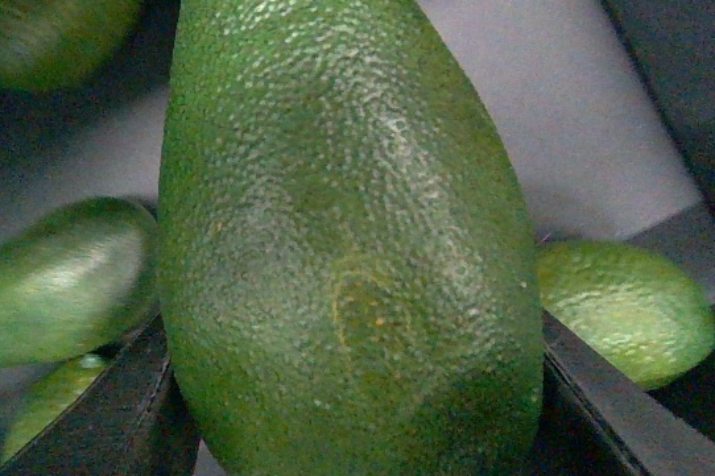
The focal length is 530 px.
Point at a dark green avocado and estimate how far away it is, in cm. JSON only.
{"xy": [346, 220], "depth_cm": 5.9}
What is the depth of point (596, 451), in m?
0.06
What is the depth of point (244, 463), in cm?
6.4
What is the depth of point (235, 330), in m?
0.06
